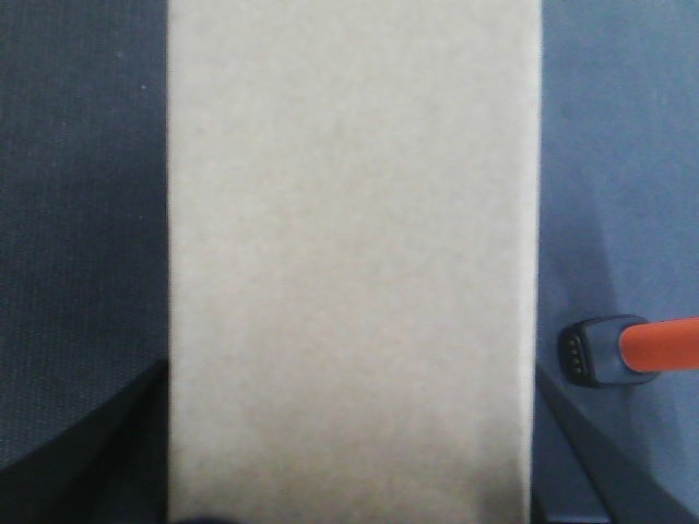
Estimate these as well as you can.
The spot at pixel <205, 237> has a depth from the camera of 0.073 meters.
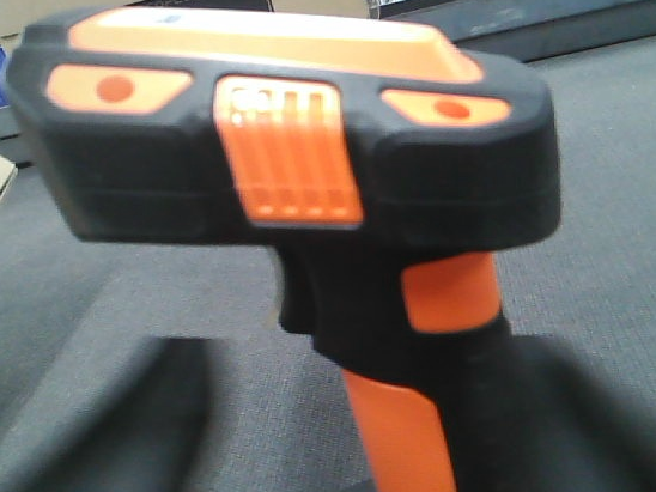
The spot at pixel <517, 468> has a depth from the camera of 0.131 meters.
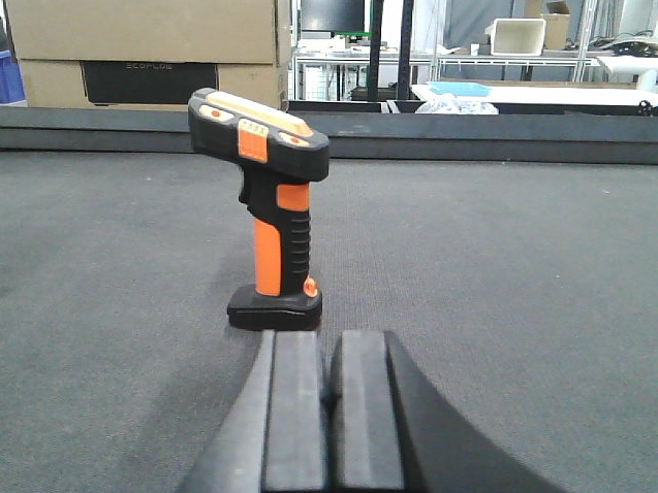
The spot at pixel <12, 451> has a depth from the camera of 0.304 meters.
